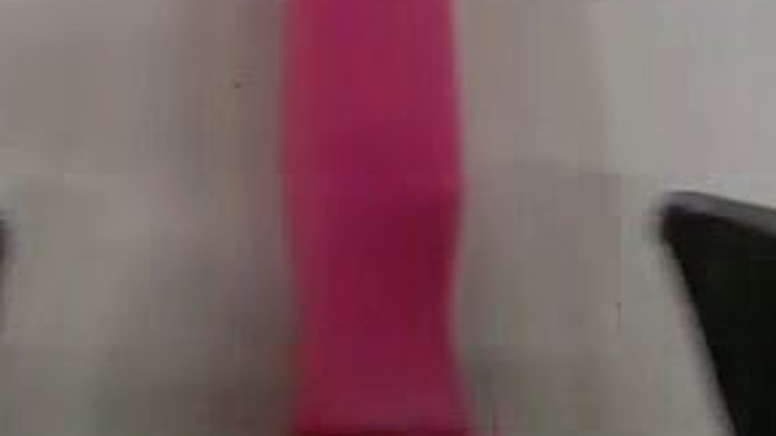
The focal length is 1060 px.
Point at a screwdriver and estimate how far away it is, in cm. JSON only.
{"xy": [381, 426], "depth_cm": 9.1}
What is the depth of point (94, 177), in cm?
11.5
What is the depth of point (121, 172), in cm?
11.6
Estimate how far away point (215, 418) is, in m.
0.103
